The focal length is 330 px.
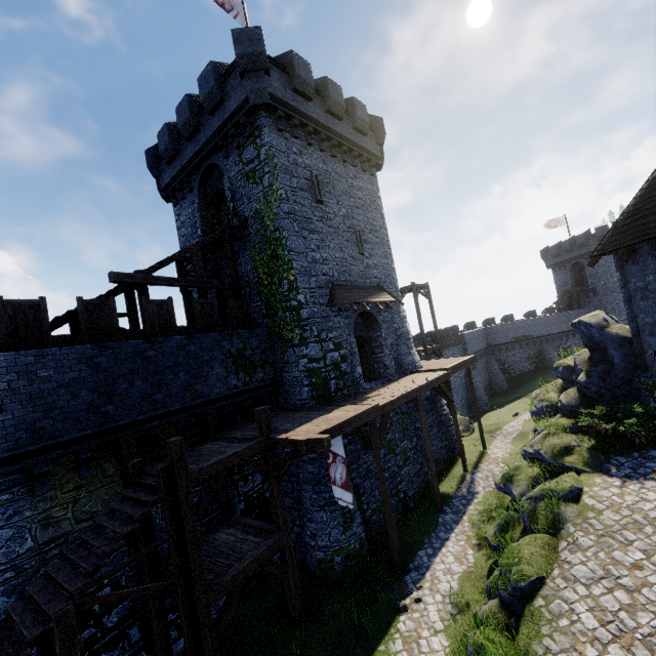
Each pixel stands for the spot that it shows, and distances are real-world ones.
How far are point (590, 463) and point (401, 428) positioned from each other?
8194mm

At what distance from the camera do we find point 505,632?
7.86 meters

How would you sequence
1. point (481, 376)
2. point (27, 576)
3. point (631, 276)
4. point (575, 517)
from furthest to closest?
point (481, 376), point (631, 276), point (575, 517), point (27, 576)

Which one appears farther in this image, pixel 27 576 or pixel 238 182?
pixel 238 182

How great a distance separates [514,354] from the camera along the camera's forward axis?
44.8 m

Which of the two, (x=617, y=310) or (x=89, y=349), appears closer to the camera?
(x=89, y=349)

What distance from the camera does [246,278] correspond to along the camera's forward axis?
16.8 meters

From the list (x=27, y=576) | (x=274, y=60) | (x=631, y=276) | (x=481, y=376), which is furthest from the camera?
(x=481, y=376)

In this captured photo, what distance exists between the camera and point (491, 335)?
1743 inches

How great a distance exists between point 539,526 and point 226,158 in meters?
20.1

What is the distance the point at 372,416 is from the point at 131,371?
8.43m

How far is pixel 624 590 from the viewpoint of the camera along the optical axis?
7578 millimetres

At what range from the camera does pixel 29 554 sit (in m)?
8.45

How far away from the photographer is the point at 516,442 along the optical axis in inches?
832

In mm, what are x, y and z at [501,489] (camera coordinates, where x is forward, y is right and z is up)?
(13648, 7229, -6718)

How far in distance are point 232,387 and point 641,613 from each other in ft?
43.0

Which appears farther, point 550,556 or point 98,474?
point 98,474

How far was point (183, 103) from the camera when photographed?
17.5m

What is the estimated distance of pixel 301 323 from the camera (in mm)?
14750

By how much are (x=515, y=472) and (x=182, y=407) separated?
13657mm

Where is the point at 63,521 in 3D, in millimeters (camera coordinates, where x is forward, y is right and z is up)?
(9086, -7340, -5352)

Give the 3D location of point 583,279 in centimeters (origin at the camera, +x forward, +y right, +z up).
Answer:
(4869, 3796, 723)

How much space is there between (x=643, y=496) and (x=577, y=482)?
1.64 m
